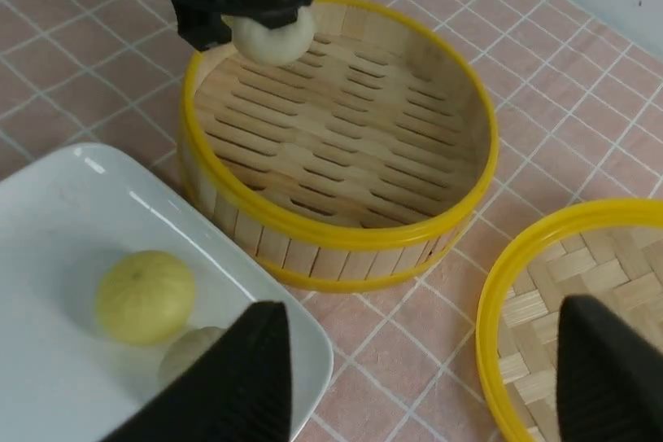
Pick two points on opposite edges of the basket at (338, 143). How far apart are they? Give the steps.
Physical size: about 22.5 cm
Edge pixels: (204, 213), (479, 82)
Apparent size = sqrt((479 - 204)^2 + (213 - 82)^2) = 305 px
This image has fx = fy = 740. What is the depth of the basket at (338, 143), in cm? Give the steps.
Depth = focal length * physical size / apparent size = 740 * 22.5 / 305 = 54.6 cm
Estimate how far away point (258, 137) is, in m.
0.524
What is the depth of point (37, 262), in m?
0.452
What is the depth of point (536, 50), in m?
0.703
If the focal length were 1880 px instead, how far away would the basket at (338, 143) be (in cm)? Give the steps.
Depth = focal length * physical size / apparent size = 1880 * 22.5 / 305 = 138.7 cm
